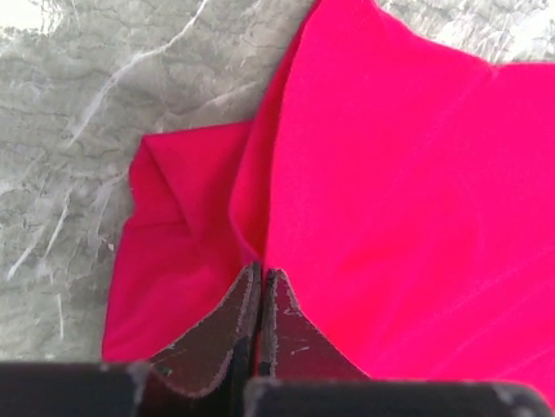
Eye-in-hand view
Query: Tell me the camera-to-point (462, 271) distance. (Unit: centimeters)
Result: approximately 28.5 cm
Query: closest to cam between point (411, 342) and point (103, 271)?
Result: point (103, 271)
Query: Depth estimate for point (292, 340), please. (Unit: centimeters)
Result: approximately 9.1 cm
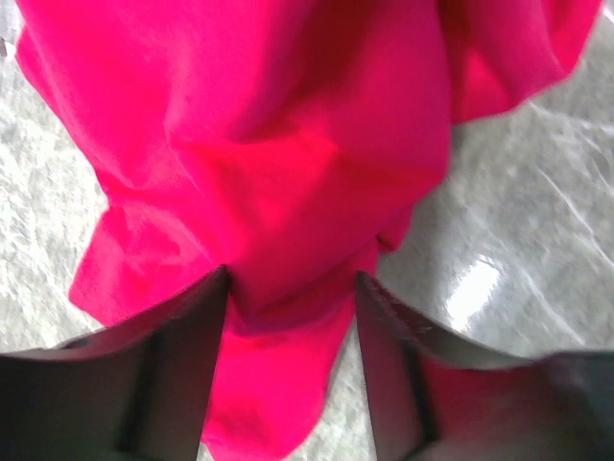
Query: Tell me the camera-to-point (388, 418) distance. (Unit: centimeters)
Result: approximately 9.0 cm
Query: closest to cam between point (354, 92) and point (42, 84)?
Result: point (354, 92)
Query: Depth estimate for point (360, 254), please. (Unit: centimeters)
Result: approximately 15.5 cm
